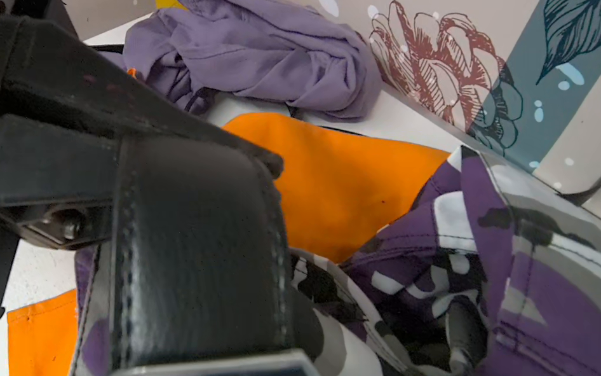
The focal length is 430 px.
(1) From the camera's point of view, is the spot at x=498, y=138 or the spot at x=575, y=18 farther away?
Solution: The spot at x=498, y=138.
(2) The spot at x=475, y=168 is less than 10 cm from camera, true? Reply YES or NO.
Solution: NO.
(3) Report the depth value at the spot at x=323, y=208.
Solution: ~41.8 cm.
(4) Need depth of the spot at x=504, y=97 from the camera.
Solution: ~60.1 cm.
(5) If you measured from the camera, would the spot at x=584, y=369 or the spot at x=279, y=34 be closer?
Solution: The spot at x=584, y=369.
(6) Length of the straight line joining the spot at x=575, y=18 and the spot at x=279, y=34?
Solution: ~30.6 cm.
